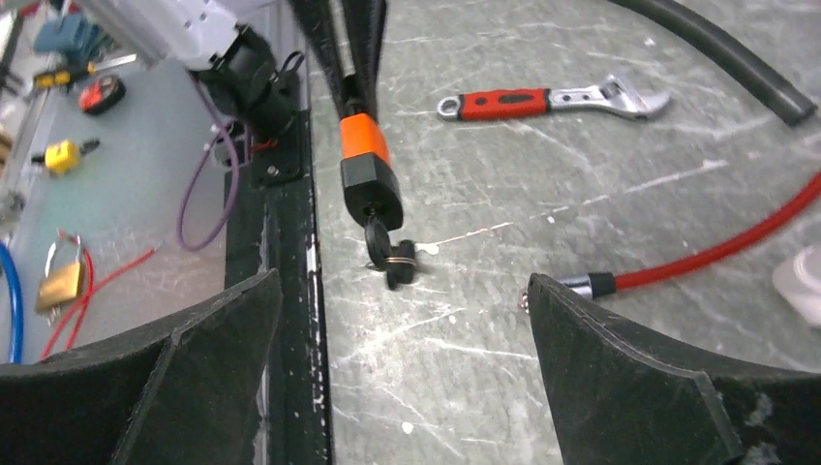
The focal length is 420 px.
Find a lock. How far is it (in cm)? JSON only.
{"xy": [61, 285], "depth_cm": 55.2}
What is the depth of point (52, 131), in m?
0.746
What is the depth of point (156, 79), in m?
0.727
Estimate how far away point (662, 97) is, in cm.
44.2
